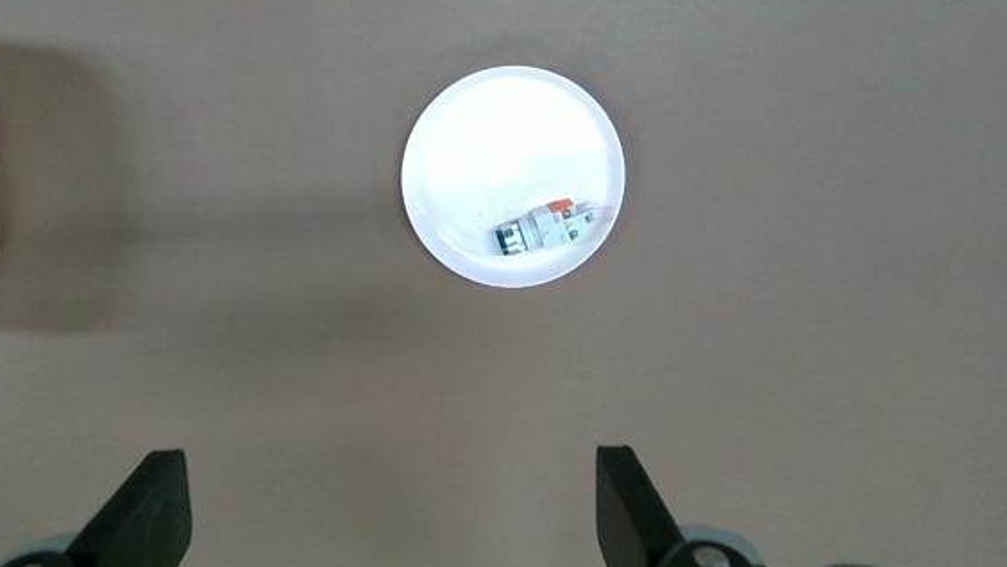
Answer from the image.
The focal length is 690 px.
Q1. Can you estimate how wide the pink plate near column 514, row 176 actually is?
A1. 0.186 metres or so.

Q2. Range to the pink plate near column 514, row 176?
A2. Maybe 0.583 metres.

